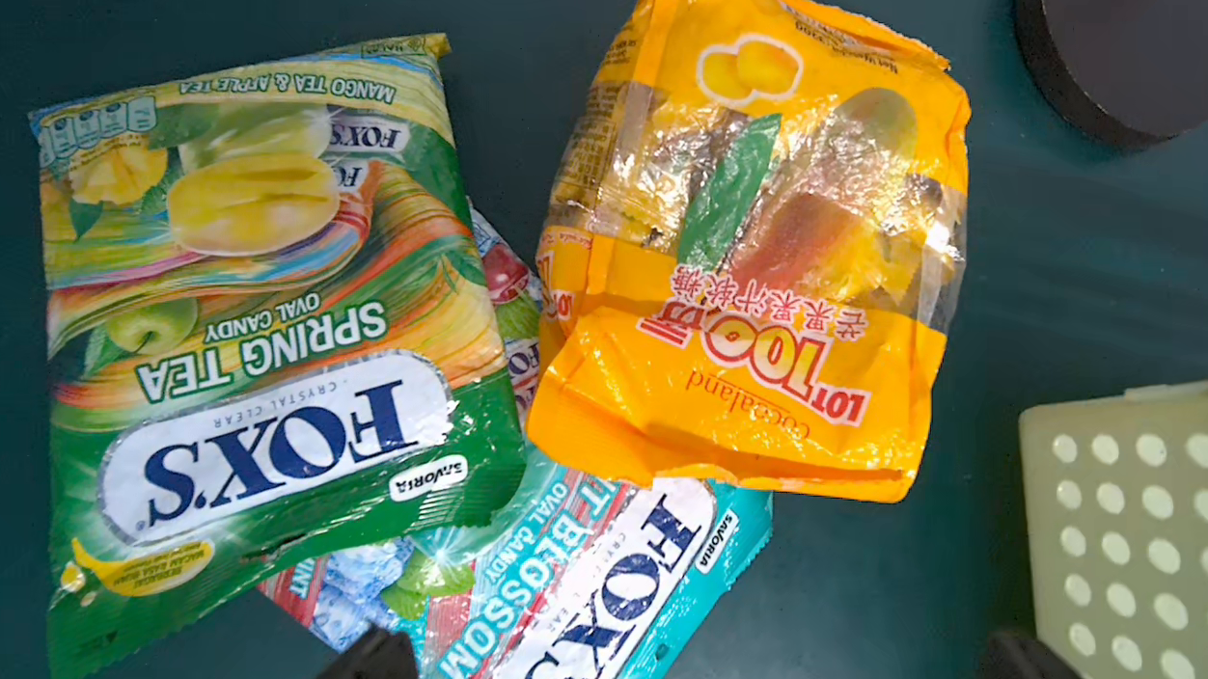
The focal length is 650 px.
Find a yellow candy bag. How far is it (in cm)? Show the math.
Position in the image: (751, 259)
Edge pixels: (556, 184), (962, 271)
Span in pixels = √((962 - 556)² + (271 - 184)²) = 415 px
Physical span ≈ 14.4 cm
Depth = focal length · physical span / span in pixels = 650 · 14.4 / 415 = 22.6 cm
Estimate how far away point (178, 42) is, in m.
0.230
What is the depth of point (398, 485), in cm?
19.5
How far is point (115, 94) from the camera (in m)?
0.207
